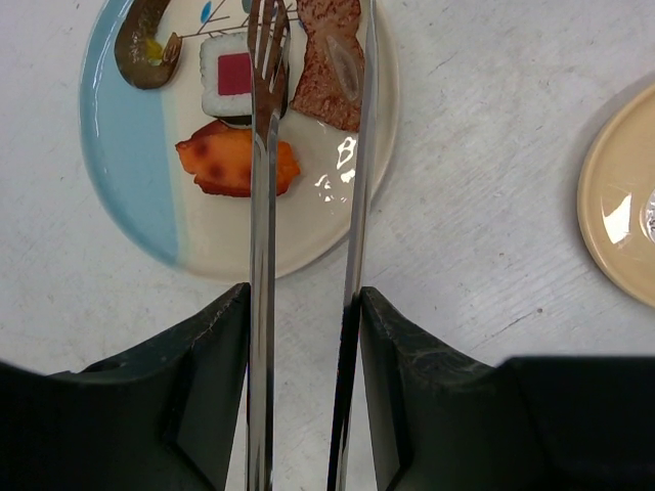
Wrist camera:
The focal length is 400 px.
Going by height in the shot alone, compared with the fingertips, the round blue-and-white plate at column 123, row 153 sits higher.
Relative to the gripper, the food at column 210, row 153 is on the left.
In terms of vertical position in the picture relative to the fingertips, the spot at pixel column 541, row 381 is further down.
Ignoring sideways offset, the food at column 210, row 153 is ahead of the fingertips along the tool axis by 10.0 centimeters.
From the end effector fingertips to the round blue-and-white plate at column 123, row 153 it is 18.7 centimeters.
